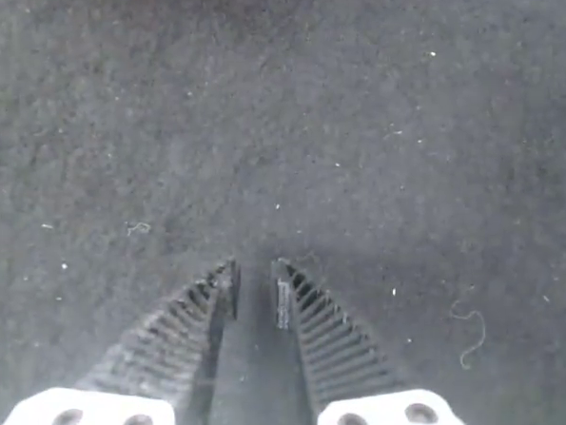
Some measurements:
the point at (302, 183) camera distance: 140 mm
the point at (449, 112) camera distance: 143 mm
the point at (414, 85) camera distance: 143 mm
